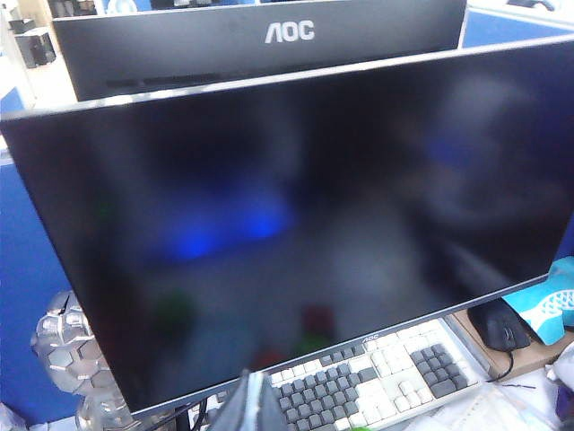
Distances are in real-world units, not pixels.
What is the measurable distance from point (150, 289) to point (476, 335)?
0.594 metres

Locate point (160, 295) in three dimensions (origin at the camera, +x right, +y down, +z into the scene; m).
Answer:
(-0.127, 0.075, 0.388)

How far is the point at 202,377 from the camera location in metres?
0.475

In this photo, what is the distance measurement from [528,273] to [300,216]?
1.306 feet

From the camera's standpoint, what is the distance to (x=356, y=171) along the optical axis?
382 mm

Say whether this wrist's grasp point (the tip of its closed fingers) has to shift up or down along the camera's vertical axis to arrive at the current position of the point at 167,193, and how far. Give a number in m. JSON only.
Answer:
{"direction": "up", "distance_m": 0.057}

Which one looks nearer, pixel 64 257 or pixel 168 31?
pixel 64 257

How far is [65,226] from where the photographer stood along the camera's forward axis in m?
0.323

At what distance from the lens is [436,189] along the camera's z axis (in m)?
0.431

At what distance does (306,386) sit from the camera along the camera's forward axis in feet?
2.086

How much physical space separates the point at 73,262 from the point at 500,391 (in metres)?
0.649

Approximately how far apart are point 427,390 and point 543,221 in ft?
1.000

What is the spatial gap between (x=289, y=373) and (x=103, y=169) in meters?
0.470

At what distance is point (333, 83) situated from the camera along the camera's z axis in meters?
0.328

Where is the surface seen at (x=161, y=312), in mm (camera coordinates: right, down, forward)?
(-130, 94, 400)

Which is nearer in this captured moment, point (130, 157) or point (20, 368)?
point (130, 157)

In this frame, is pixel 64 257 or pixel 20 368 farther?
pixel 20 368

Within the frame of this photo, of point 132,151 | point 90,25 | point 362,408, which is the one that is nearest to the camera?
point 132,151

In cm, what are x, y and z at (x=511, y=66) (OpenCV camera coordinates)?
(20.1, -13.9, 37.9)

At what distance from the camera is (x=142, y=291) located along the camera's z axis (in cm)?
37.8

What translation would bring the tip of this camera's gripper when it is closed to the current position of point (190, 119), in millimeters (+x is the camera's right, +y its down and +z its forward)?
(-69, -111, 212)

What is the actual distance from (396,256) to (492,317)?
37.0 centimetres

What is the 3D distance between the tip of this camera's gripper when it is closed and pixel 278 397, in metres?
0.578

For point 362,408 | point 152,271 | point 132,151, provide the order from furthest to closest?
1. point 362,408
2. point 152,271
3. point 132,151

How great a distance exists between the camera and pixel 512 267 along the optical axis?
56.7 centimetres

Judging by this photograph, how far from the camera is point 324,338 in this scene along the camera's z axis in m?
0.514

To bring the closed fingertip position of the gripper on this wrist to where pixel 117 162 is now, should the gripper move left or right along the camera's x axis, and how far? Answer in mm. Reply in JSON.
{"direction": "left", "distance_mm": 124}
